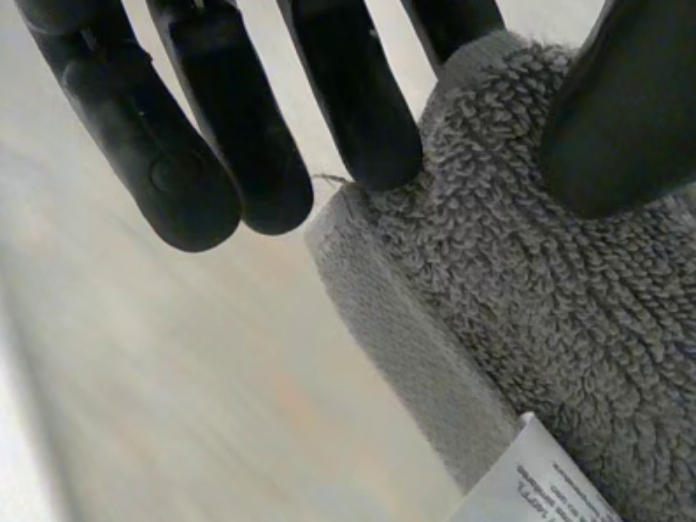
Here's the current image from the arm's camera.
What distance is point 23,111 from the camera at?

751 mm

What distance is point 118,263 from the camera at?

679 mm

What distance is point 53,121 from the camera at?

739 mm

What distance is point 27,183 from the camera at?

717 mm

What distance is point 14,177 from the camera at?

721 mm

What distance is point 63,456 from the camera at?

624 mm

